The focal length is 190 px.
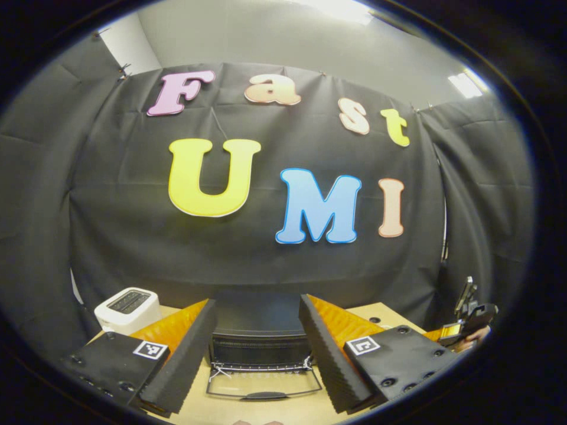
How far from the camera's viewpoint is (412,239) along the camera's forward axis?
865 millimetres

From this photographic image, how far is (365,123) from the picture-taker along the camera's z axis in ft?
2.600

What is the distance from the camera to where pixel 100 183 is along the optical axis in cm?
50.9

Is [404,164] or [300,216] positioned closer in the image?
[300,216]

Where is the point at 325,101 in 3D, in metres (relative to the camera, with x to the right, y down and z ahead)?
(0.223, -0.594, 0.740)

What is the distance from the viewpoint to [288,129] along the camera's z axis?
71.2 centimetres

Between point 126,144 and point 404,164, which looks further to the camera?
point 404,164

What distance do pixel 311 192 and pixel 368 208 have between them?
0.291 metres

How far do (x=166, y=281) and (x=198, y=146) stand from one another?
624 mm

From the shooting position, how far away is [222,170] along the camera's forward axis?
26.11 inches

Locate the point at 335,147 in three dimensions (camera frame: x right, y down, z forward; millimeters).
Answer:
(237, -319, 761)

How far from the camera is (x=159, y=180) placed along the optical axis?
590 mm

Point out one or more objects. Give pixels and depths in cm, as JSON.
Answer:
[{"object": "white toaster", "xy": [128, 307], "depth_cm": 33.2}, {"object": "black electric oven", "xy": [257, 333], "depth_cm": 32.4}]

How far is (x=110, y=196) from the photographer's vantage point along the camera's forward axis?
0.527m

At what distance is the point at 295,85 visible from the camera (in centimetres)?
70.8

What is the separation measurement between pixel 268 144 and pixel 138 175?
0.539 meters

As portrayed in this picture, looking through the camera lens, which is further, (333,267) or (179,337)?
(333,267)

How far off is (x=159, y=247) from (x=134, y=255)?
0.137 metres
